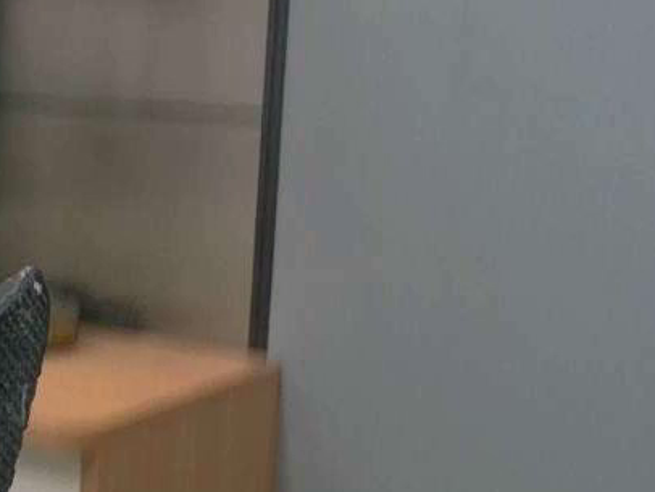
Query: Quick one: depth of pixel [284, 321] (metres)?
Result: 0.801 metres
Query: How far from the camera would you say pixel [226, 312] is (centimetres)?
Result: 82.1 centimetres
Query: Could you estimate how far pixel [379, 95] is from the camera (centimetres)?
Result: 78.6 centimetres
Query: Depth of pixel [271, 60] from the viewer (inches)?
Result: 31.5 inches
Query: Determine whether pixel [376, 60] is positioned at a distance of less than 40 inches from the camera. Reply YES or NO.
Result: YES
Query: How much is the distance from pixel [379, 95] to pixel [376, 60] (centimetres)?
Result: 2.6 centimetres
